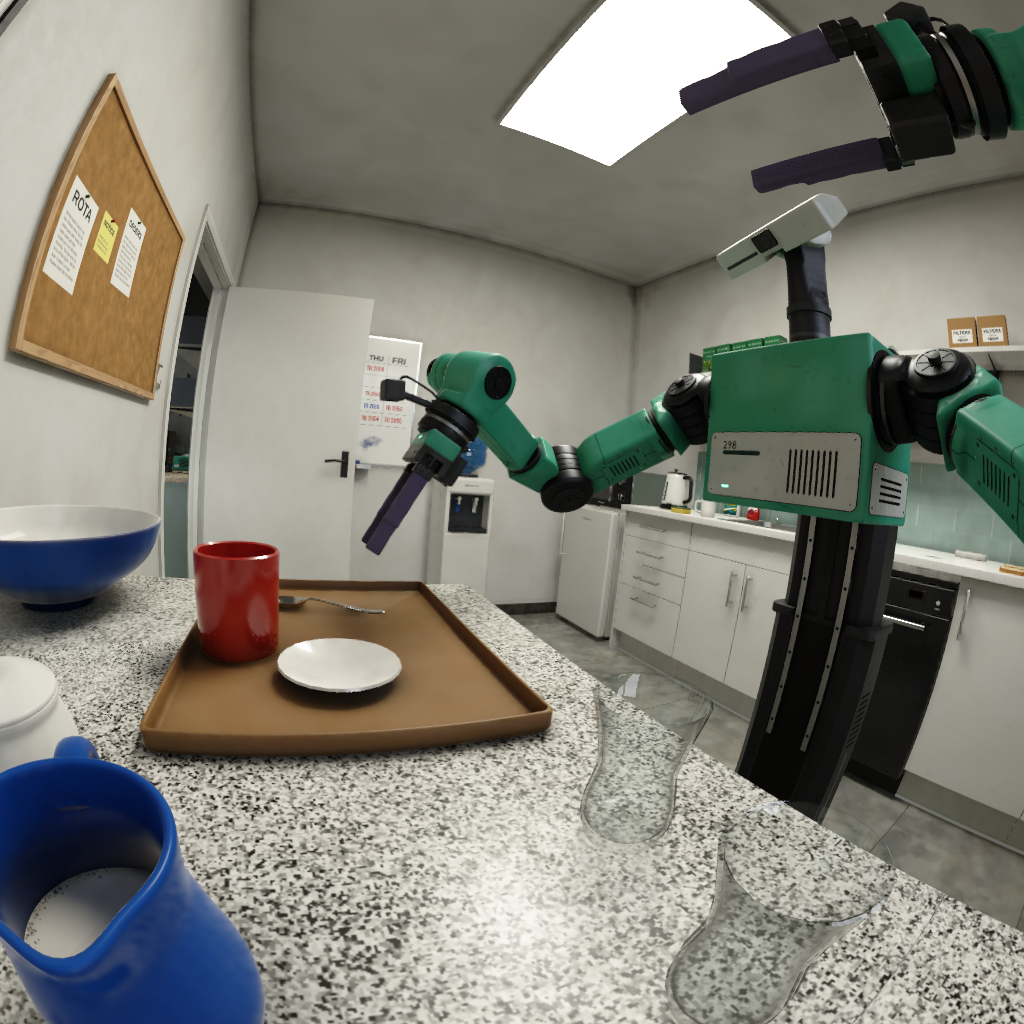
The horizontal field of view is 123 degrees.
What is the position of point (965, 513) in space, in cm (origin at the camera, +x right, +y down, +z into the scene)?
(197.1, 0.7, 140.3)

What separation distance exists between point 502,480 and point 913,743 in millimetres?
2836

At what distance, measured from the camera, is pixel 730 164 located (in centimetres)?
174.5

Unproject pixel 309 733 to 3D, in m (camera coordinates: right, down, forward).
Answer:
(-0.121, 0.133, 0.247)

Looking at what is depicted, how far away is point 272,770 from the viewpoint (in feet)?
0.740

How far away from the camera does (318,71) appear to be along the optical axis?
1.271 meters

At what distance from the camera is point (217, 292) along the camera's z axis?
218.7 centimetres

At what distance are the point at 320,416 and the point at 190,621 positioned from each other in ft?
7.541

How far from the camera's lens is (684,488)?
8.677 feet

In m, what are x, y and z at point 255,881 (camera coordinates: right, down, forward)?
(-0.112, 0.161, 0.142)

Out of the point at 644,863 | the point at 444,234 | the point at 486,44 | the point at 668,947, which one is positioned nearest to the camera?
the point at 668,947

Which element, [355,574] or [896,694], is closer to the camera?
[896,694]

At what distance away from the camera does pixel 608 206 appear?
240.2 centimetres

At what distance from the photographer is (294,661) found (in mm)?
351

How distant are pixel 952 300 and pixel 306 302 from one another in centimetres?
337.4

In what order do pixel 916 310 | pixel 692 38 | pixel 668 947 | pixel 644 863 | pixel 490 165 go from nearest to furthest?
pixel 668 947 → pixel 644 863 → pixel 692 38 → pixel 916 310 → pixel 490 165

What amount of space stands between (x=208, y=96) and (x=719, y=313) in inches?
120.24

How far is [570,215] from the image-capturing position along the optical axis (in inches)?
101.30

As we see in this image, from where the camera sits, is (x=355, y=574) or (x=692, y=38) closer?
(x=692, y=38)

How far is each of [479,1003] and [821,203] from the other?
71.7 centimetres

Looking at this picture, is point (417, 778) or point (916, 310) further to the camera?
point (916, 310)

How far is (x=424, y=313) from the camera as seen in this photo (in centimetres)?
292.0

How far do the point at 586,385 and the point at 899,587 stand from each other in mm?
2657
